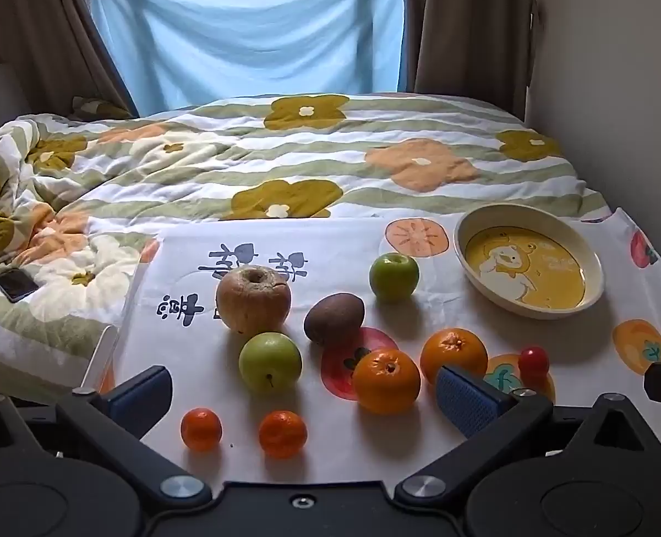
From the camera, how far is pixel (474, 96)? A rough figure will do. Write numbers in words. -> one hundred fifty-five centimetres
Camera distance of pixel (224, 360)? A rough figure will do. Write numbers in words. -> thirty-nine centimetres
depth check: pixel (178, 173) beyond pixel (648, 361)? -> yes
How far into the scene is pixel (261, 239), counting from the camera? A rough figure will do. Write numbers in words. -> fifty-three centimetres
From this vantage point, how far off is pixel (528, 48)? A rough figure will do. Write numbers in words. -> one hundred thirty-three centimetres
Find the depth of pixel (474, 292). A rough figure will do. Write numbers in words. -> forty-five centimetres
